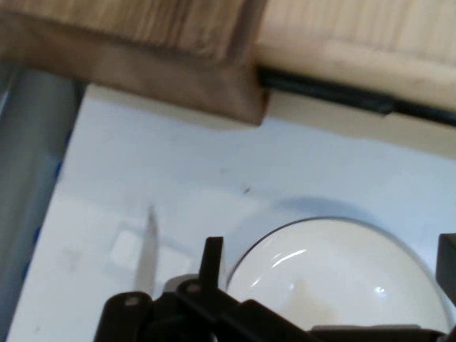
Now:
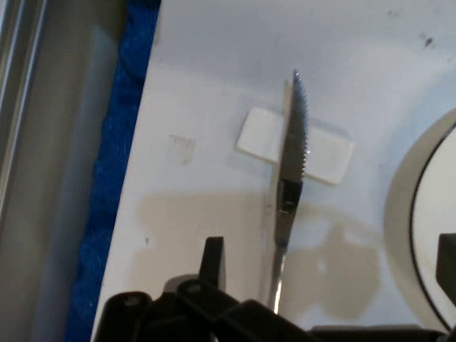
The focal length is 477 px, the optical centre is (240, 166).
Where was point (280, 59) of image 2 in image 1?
[148, 196]
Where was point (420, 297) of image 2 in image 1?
out of view
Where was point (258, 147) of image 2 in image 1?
[123, 260]
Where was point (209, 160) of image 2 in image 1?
[89, 268]
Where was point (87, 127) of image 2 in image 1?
[26, 234]
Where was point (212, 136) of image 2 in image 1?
[93, 250]
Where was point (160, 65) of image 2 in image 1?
[62, 196]
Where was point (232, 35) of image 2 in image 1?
[116, 177]
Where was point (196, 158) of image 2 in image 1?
[80, 266]
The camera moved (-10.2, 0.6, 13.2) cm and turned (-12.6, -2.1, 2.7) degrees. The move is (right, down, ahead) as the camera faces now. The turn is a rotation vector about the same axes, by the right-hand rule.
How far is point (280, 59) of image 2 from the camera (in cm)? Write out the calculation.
In image 1: (148, 196)
Lens distortion: small
Corrected for the turn = (148, 196) rotated by (12.6, 2.1, -2.7) degrees = (164, 95)
Shift in x = 164 − 280 = -116 px
Pixels from centre = 164 − 240 = -76 px
Depth = (focal length × move right − pixels from centre × move ahead) ÷ shift = (477 × (-10.2) − (-76) × 13.2) ÷ (-116) = (-4865.4 − (-1003.2)) ÷ (-116) = -3862.2 ÷ (-116) = 33.3 cm
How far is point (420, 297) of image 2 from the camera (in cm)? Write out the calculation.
In image 1: out of view, so can't triangulate
Estimated depth ≈ 31.4 cm
